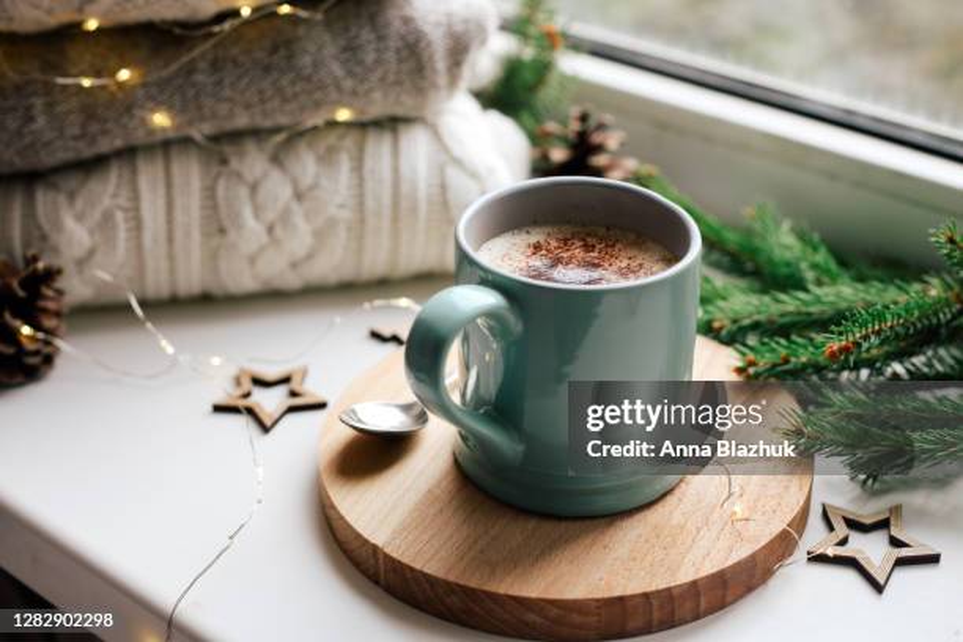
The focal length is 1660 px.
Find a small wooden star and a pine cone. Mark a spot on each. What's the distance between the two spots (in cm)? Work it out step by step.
Small wooden star: at (859, 557), depth ≈ 56.3 cm
Pine cone: at (582, 148), depth ≈ 74.5 cm
Difference in the image plane ≈ 17.8 cm
Depth difference = 74.5 − 56.3 = 18.2 cm
Total distance = √(difference in the image plane² + depth difference²) = √(17.8² + 18.2²) = 25.5 cm
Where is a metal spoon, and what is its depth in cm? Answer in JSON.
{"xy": [389, 416], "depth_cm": 60.1}
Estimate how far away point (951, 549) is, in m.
0.571
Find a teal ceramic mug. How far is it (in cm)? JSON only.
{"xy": [553, 345], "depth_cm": 53.5}
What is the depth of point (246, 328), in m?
0.679
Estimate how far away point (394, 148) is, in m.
0.674
